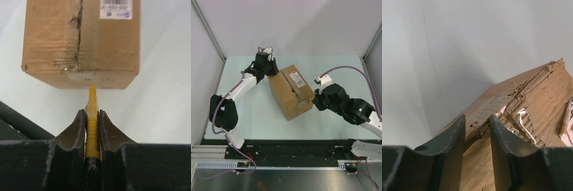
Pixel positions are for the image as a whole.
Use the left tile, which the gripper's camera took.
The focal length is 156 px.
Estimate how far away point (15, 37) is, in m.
0.46
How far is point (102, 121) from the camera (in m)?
0.11
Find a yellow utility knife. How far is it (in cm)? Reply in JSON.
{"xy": [92, 115], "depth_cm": 12.9}
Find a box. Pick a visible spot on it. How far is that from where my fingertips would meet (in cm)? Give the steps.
Where the fingertips would meet: pixel (93, 114), depth: about 14.9 cm
Box: pixel (80, 39), depth: about 24.6 cm
Forward = object depth - fingertip depth = 24.6 - 14.9 = 9.7 cm
Right of the fingertips: about -2.0 cm
Down from the fingertips: about -10.6 cm
Total distance = sqrt(forward^2 + right^2 + down^2) = sqrt(9.7^2 + (-2.0)^2 + (-10.6)^2) = 14.5 cm
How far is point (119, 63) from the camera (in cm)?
23.7
